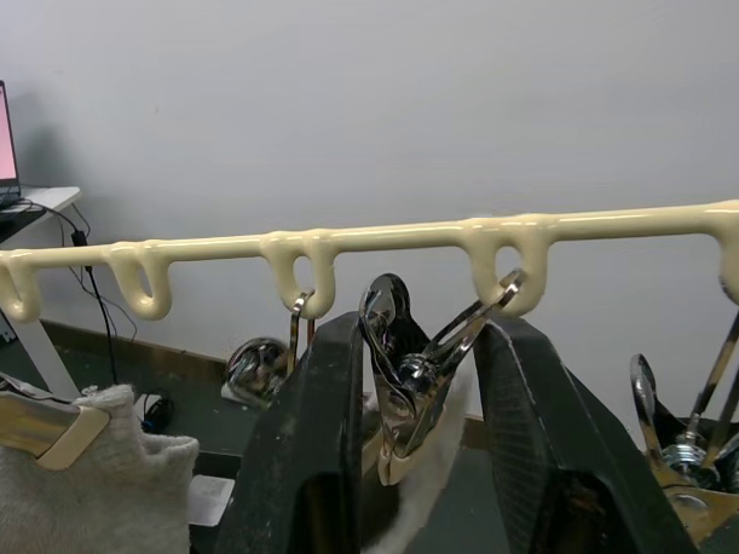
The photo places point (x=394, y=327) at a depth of 0.101 meters.
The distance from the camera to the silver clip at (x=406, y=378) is 0.099 meters.
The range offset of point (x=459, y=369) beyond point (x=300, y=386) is 0.030 meters.
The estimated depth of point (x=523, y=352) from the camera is 0.079 meters.
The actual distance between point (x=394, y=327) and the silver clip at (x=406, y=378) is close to 0.011 meters.
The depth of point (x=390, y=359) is 0.099 meters.
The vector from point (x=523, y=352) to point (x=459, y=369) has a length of 0.026 meters.
